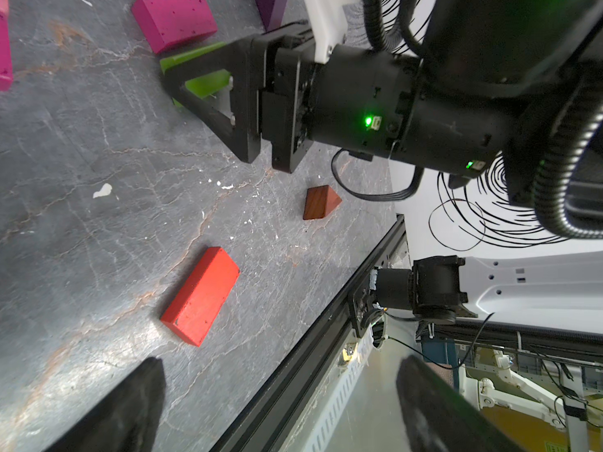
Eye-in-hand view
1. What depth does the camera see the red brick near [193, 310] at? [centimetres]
Approximately 18.5 cm.
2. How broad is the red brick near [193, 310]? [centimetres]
Roughly 3.2 cm.
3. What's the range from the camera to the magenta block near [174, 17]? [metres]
Depth: 0.192 m.
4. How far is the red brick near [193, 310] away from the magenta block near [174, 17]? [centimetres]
They're about 19.0 cm apart.
